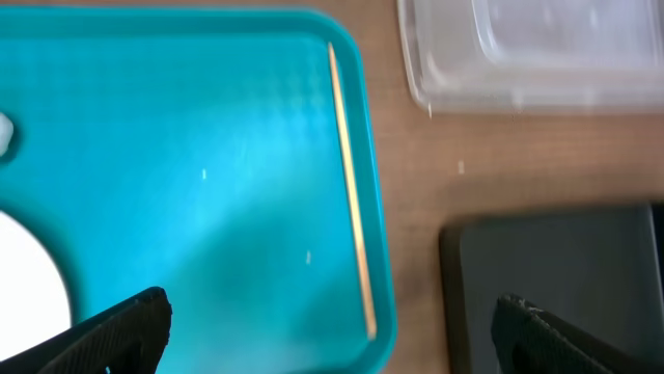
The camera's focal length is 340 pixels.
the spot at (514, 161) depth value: 32 cm
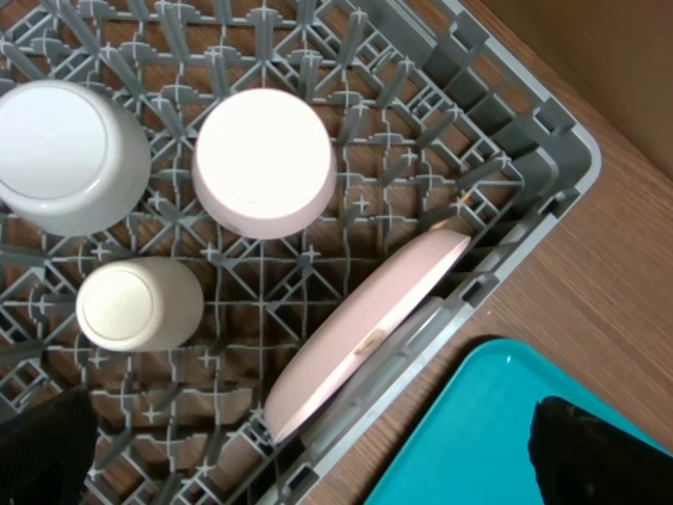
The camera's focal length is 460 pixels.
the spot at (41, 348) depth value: 36 cm
